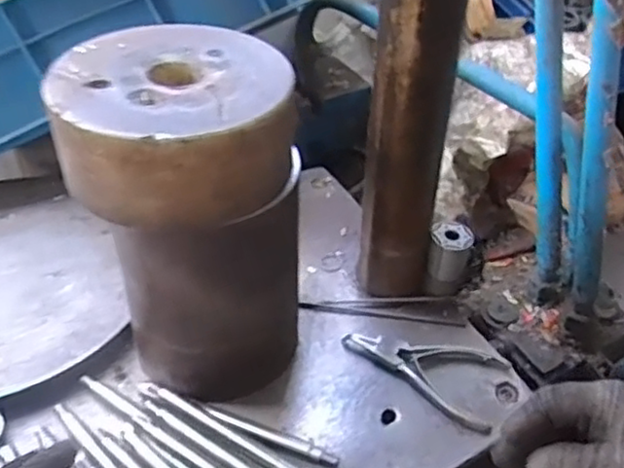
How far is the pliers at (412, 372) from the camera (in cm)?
55.9
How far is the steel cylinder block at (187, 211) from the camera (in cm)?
49.1
